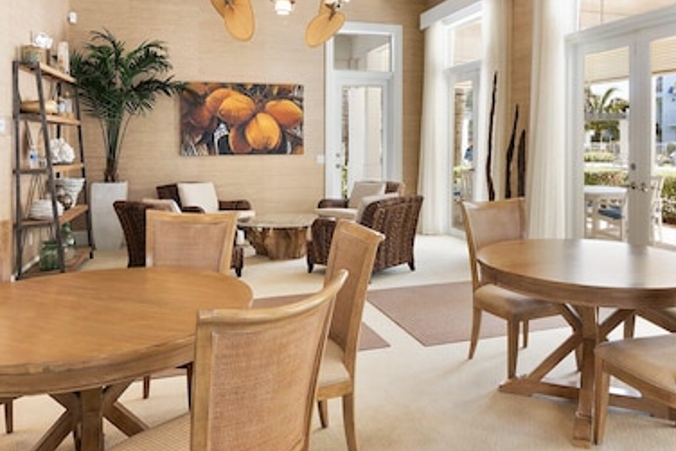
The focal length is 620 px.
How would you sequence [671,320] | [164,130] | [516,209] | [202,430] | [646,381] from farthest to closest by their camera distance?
[164,130]
[516,209]
[671,320]
[646,381]
[202,430]

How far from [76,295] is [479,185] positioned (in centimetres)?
559

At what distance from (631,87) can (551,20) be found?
1162mm

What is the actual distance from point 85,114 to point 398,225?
4288 millimetres

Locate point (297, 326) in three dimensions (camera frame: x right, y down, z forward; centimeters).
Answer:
(-9, 23, 149)

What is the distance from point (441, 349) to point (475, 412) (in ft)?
2.98

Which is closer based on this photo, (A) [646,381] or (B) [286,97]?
(A) [646,381]

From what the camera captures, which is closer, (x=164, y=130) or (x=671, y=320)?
(x=671, y=320)

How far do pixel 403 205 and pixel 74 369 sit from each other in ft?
14.3

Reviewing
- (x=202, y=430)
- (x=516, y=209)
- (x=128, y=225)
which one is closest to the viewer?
(x=202, y=430)

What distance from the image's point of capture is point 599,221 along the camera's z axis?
543 centimetres

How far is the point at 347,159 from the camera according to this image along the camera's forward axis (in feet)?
28.6

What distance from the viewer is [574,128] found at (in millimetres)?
5658

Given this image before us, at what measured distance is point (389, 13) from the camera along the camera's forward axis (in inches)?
335

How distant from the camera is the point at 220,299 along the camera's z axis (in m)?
2.20

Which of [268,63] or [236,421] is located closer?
[236,421]

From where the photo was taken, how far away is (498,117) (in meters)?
6.71

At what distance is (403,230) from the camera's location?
5957 mm

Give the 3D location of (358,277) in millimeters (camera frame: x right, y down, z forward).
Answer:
(83, 191, 2352)

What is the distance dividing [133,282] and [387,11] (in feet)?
22.9

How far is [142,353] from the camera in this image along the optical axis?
5.61 feet

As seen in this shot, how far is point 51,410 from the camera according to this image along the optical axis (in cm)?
317

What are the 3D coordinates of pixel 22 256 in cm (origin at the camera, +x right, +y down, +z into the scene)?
(-271, 24, 572)
